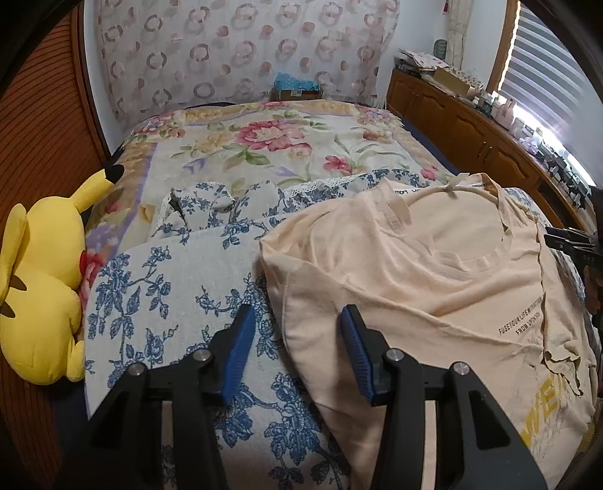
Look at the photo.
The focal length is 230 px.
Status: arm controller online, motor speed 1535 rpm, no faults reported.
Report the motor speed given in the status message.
The motor speed is 1535 rpm.
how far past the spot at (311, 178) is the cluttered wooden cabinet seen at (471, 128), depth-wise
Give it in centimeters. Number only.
37.8
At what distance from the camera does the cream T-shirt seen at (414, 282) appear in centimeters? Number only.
13.7
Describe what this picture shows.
A cream T-shirt lies on a blue-and-white floral cloth on a bed, with black and blue gripper fingers in front, a yellow plush toy on the left and a cluttered wooden cabinet near a window on the right.
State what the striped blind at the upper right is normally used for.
It is normally used to cover a window and control how much light comes in.
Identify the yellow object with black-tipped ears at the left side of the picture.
It is a Pikachu plush toy.
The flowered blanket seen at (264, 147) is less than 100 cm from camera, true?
yep
